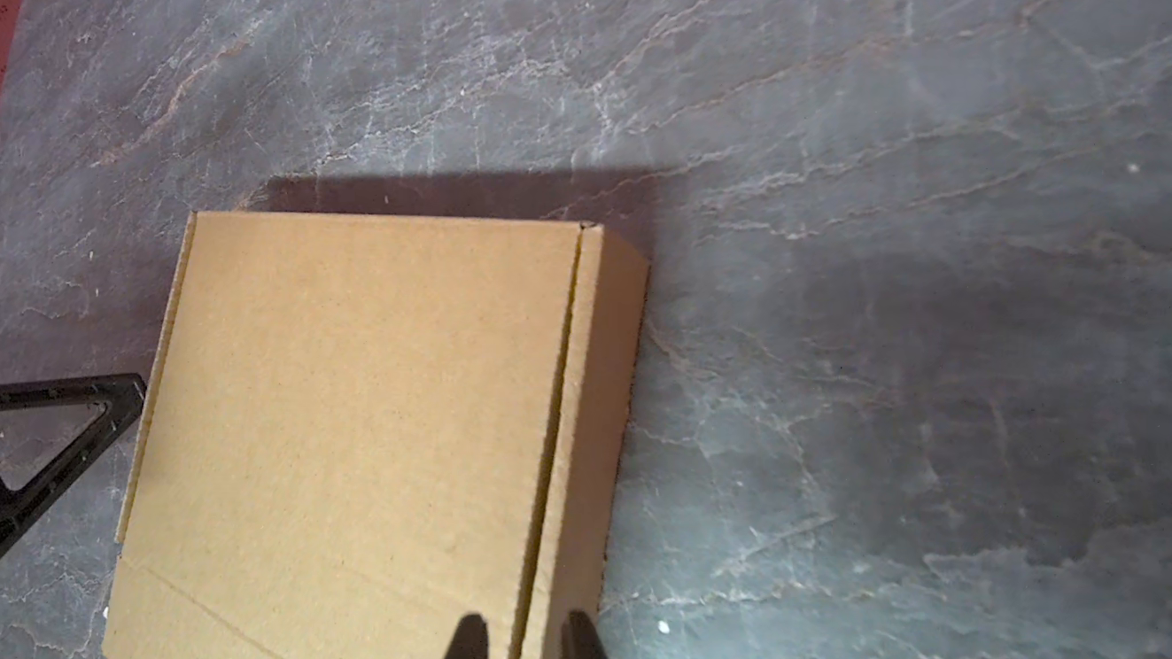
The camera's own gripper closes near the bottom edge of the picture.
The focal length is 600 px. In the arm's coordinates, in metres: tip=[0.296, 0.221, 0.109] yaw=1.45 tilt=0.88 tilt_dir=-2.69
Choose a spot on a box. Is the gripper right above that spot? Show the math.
Box: at (391, 394)
Going straight down, the gripper lands at: (692, 560)
Error right in the image: about -0.076 m
Error up in the image: about 0.045 m
Image right, in the arm's axes = (cos(yaw), sin(yaw)) = (cos(1.45), sin(1.45)) = (0.121, 0.993)
Image up, in the arm's axes = (-sin(yaw), cos(yaw)) = (-0.993, 0.121)
Move = error right * image right + error up * image up = -0.076 * (0.121, 0.993) + 0.045 * (-0.993, 0.121) = (-0.054, -0.070) m
Target = tip + move = (0.296, 0.221) + (-0.054, -0.070) = (0.242, 0.151) m
Distance to move = sqrt((-0.054)^2 + (-0.070)^2) = 0.088 m
Lined up (within 0.02 m)? 0.088 >= 0.02, so no
